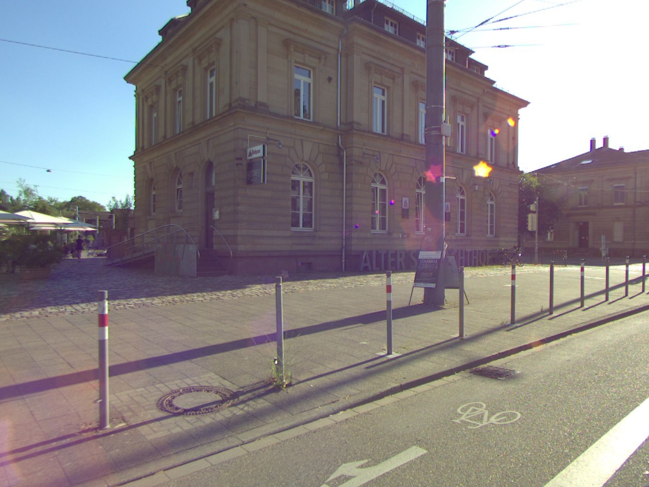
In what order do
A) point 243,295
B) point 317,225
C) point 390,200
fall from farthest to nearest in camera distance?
1. point 390,200
2. point 317,225
3. point 243,295

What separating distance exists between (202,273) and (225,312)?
22.6ft

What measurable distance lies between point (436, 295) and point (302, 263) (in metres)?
8.64

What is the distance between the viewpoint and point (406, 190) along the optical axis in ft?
70.3

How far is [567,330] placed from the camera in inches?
309

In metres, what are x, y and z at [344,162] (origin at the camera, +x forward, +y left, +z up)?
(19.45, -0.85, 3.38)

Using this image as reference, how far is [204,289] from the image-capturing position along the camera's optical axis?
12044mm

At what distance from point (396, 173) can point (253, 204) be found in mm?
7611

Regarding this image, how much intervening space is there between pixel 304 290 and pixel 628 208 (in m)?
49.2

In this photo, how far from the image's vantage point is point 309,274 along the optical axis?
1648 centimetres

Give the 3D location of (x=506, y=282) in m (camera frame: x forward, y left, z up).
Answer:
(15.43, -6.23, -1.30)

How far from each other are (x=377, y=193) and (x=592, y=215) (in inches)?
1605

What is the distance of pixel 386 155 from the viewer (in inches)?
802

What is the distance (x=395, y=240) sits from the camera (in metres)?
21.0

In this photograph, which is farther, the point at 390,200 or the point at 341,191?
the point at 390,200

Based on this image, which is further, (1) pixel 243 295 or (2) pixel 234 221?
(2) pixel 234 221

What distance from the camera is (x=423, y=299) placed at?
11.0m

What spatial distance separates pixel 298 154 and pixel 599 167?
150 feet

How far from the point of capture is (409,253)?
21.1 meters

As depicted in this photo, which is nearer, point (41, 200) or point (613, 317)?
point (613, 317)

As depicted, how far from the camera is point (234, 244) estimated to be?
1633cm

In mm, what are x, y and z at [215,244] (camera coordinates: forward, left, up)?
(17570, 4309, -35)

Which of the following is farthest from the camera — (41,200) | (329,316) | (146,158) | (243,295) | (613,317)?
(41,200)
